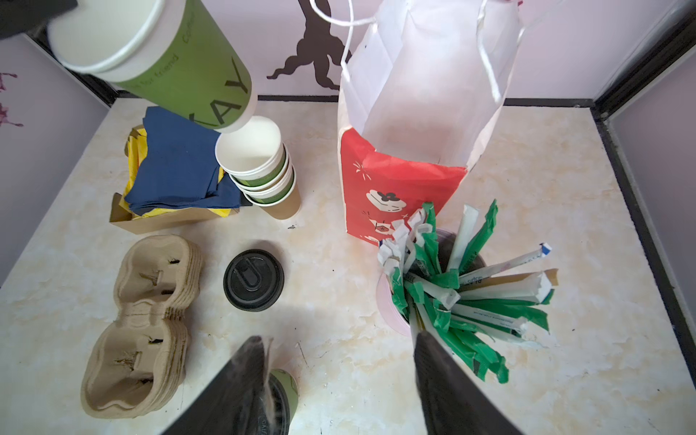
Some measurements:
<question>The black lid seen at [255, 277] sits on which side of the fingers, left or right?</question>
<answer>The black lid seen at [255, 277] is positioned to the gripper's left.</answer>
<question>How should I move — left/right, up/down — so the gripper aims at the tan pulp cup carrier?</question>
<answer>The horizontal and vertical correction to target the tan pulp cup carrier is 28.1 cm to the left and 26.2 cm down.</answer>
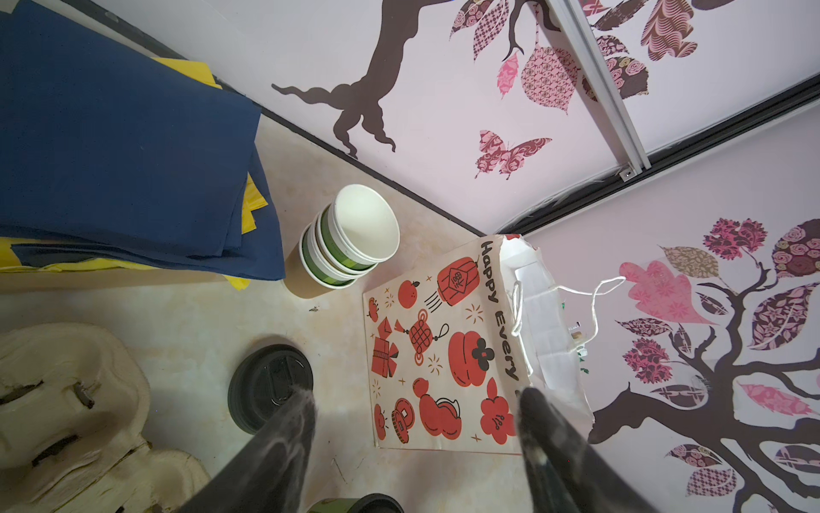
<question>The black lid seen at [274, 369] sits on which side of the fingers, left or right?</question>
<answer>The black lid seen at [274, 369] is positioned to the gripper's left.</answer>
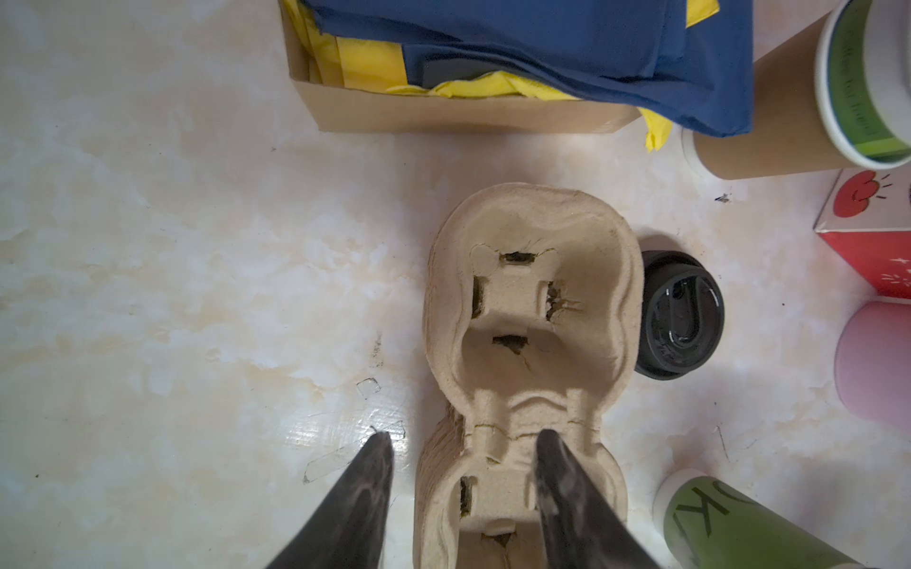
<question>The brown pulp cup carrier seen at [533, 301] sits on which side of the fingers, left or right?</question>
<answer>The brown pulp cup carrier is positioned to the gripper's right.</answer>
